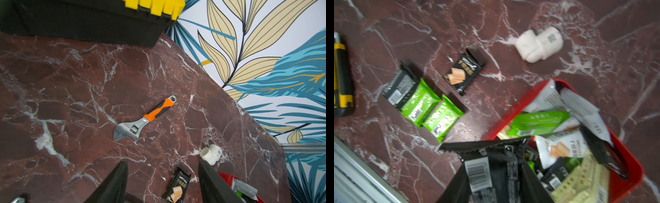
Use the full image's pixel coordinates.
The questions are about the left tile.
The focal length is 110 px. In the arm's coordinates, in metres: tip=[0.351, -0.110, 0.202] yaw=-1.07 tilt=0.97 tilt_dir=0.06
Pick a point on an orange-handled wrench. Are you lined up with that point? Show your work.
Orange-handled wrench: at (144, 120)
Going straight down, the gripper lands at: (117, 155)
Offset right in the image ≈ 0.053 m
Offset up in the image ≈ 0.075 m
Image right, in the arm's axes = (cos(yaw), sin(yaw)) = (cos(-1.07), sin(-1.07)) = (0.480, -0.877)
Image up, in the arm's axes = (-sin(yaw), cos(yaw)) = (0.877, 0.480)
Move = offset right × image right + offset up × image up = 0.053 × (0.480, -0.877) + 0.075 × (0.877, 0.480) = (0.091, -0.010) m
Target = tip + move = (0.351, -0.110) + (0.091, -0.010) = (0.442, -0.120) m
Distance to move = √(0.091² + (-0.010)²) = 0.092 m
Lined up (within 0.02 m)? 0.092 ≥ 0.02, so no
